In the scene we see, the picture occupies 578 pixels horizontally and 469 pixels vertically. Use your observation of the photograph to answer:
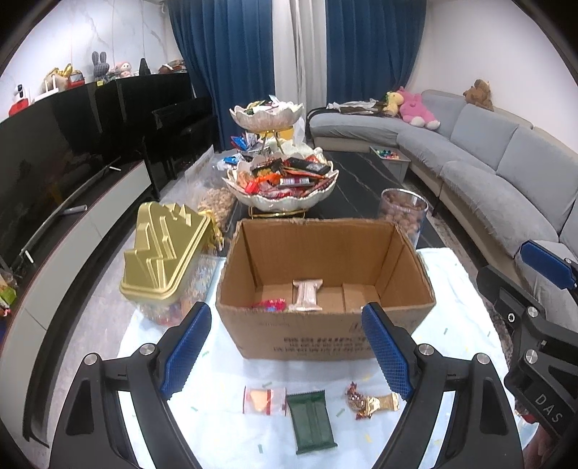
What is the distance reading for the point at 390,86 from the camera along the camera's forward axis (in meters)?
1.894

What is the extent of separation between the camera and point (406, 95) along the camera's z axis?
1793 mm

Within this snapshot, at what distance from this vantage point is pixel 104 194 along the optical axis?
953 millimetres

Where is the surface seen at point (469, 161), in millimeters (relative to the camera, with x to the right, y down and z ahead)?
(1178, -539, 994)

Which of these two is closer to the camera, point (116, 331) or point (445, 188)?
point (116, 331)

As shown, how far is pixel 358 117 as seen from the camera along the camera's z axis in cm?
165.4

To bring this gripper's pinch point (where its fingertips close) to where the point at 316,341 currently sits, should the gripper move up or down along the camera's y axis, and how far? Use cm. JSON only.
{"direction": "down", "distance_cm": 7.6}

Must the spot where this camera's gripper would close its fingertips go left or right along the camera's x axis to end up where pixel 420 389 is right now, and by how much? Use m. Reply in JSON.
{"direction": "right", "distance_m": 0.043}

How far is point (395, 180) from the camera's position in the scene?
747 millimetres

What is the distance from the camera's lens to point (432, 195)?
1320 millimetres

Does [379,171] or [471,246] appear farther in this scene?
[471,246]

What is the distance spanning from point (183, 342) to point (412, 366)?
0.088m

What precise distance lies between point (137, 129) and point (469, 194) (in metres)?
2.102

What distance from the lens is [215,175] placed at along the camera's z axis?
1.859 feet

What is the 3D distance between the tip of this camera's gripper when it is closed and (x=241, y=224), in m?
0.199

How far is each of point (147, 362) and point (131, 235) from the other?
158.4cm

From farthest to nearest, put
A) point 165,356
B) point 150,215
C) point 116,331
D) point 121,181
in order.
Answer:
point 121,181
point 116,331
point 150,215
point 165,356

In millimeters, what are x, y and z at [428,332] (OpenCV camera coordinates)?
(245, 151, 304)

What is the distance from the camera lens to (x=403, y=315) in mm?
195

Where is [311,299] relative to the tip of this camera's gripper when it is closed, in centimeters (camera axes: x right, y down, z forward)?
(4.0, 5.2, 21.4)

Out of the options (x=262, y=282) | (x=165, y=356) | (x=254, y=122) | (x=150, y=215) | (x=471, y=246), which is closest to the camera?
(x=165, y=356)

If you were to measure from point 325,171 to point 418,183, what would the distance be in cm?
143.0

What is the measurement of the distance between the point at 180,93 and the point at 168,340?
8.852 feet

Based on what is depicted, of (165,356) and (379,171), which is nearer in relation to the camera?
(165,356)

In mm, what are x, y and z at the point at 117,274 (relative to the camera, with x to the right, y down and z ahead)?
(-962, 169, 996)

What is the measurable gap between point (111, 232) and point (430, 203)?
213.3 centimetres

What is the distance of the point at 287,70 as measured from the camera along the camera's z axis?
6.028 feet
